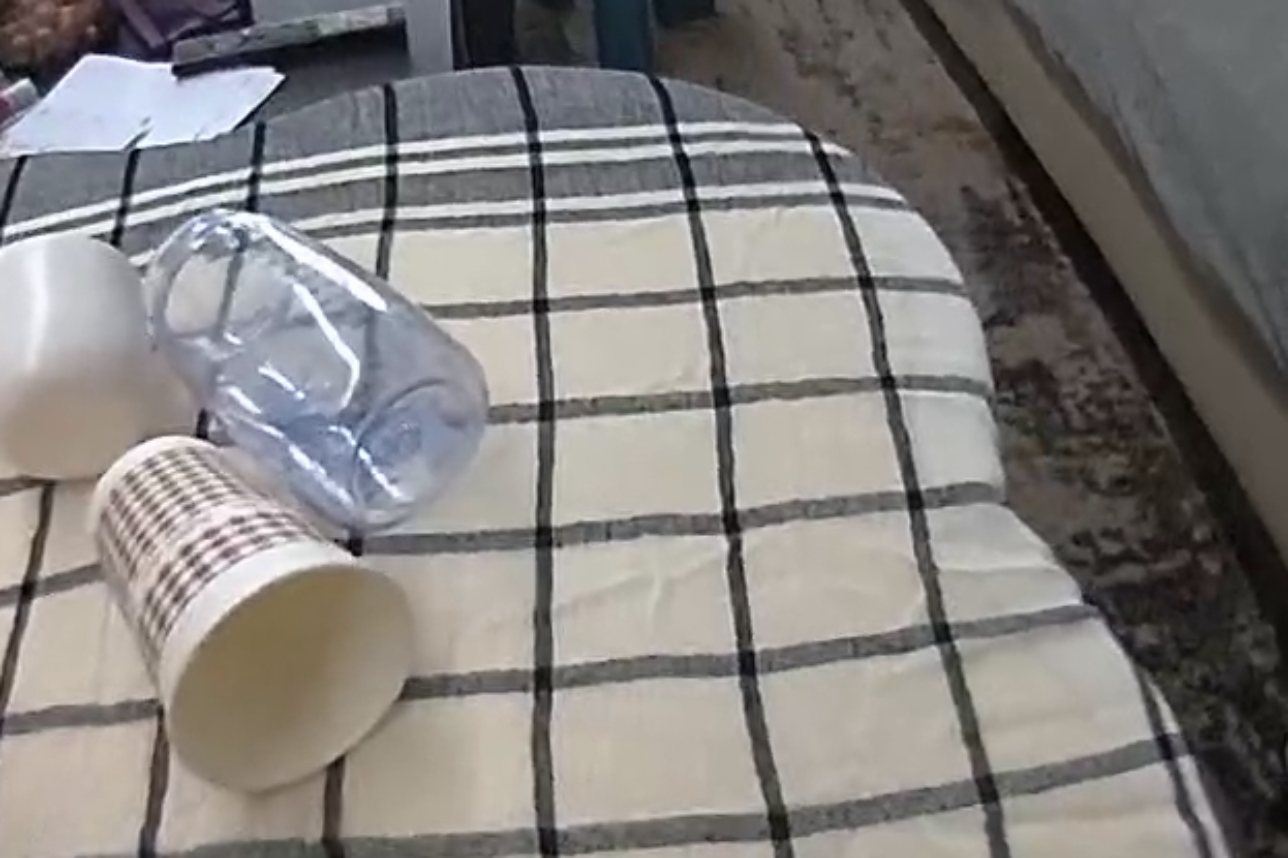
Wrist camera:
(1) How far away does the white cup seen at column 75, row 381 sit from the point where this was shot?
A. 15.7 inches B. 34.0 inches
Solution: A
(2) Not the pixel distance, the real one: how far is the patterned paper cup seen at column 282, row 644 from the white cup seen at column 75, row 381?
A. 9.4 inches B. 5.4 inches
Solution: B
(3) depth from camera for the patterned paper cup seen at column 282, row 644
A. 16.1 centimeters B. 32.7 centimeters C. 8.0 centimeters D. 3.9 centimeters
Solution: B
